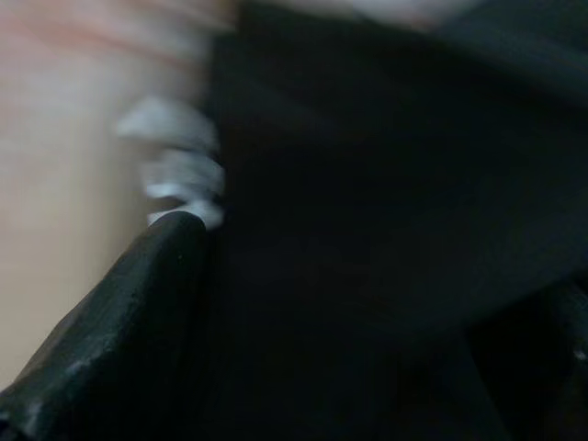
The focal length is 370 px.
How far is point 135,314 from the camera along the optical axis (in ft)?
0.201

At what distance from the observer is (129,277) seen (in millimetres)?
65

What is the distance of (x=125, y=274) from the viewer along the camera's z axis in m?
0.066

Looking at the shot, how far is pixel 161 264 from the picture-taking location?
72 millimetres
